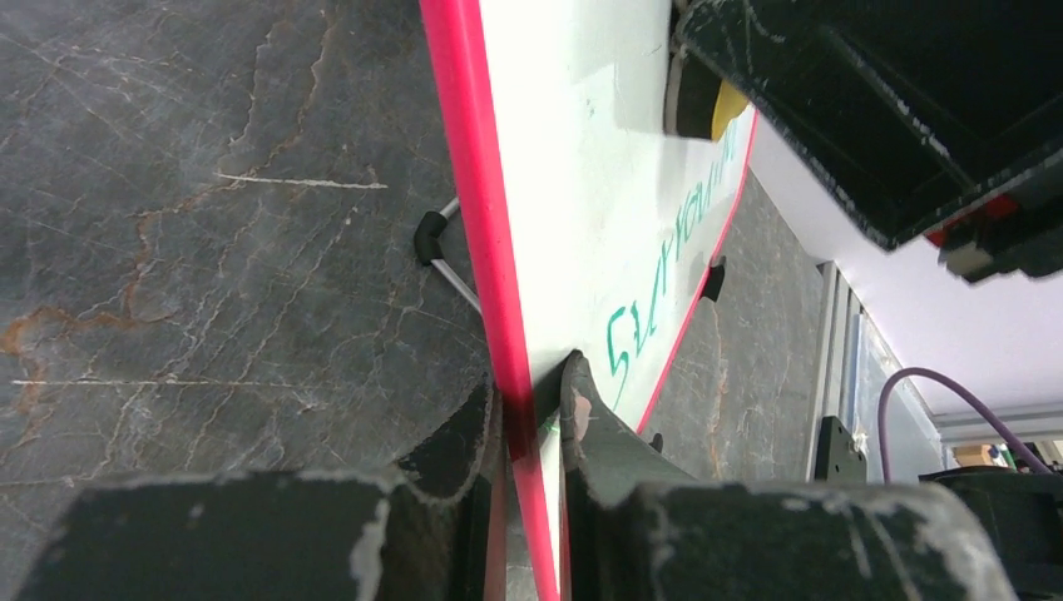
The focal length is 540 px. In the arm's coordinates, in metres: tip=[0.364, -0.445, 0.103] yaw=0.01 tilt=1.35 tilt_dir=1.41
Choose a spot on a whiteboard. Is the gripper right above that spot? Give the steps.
Whiteboard: pixel (591, 188)
Where the gripper would land: (391, 422)
Error right in the image ~ -0.017 m (as if seen from straight overhead; perspective puts the point's pixel right of the landing spot)
Error up in the image ~ 0.029 m
Image right, in the arm's axes = (cos(yaw), sin(yaw)) = (cos(0.01), sin(0.01)) = (1.000, 0.010)
Image up, in the arm's axes = (-sin(yaw), cos(yaw)) = (-0.010, 1.000)
Move = error right * image right + error up * image up = -0.017 * (1.000, 0.010) + 0.029 * (-0.010, 1.000) = (-0.017, 0.029) m
Target = tip + move = (0.364, -0.445) + (-0.017, 0.029) = (0.347, -0.416) m
Length of the move = sqrt((-0.017)**2 + 0.029**2) = 0.034 m
Lined up (within 0.02 m)? 0.034 >= 0.02, so no
